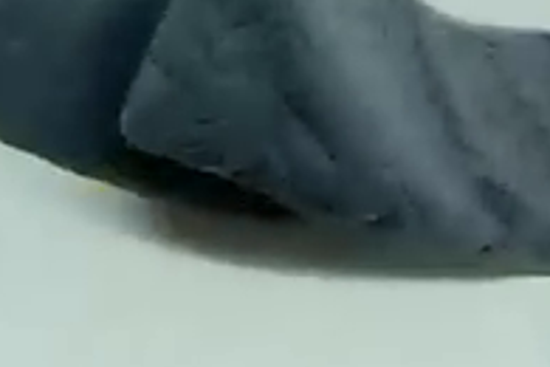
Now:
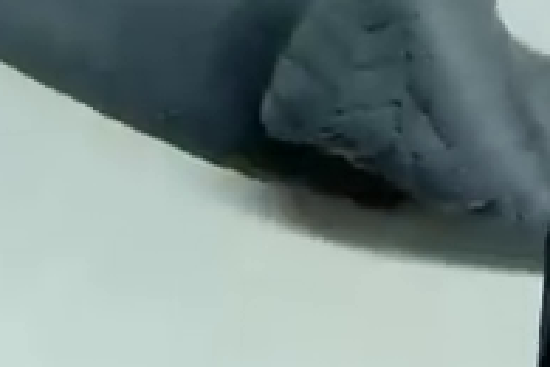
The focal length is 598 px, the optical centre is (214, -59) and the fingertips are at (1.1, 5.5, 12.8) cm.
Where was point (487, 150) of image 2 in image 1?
[389, 150]
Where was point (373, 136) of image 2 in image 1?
[241, 149]
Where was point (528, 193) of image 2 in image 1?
[436, 198]
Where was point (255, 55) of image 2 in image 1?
[124, 52]
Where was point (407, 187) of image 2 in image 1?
[287, 202]
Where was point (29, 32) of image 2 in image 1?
out of view
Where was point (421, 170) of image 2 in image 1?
[300, 184]
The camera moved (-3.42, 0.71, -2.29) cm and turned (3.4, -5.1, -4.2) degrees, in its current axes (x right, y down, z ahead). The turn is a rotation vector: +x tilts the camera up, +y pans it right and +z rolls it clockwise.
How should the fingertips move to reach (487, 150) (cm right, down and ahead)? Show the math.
Match in image 1: (389, 150)
Lens distortion: too large to triangulate
Depth by eye ~ 20.4 cm
Right of the camera ~ 10.5 cm
Down from the camera ~ 8.1 cm
Offset = (right, down, depth) - fingertips = (10.5, 8.1, 20.4) - (1.1, 5.5, 12.8) = (9.4, 2.6, 7.6) cm
Between the fingers? no
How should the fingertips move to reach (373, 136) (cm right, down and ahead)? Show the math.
Match in image 1: (241, 149)
Lens distortion: too large to triangulate
Depth by eye ~ 19.8 cm
Right of the camera ~ 5.6 cm
Down from the camera ~ 6.9 cm
Offset = (right, down, depth) - fingertips = (5.6, 6.9, 19.8) - (1.1, 5.5, 12.8) = (4.5, 1.4, 7.0) cm
Between the fingers? no
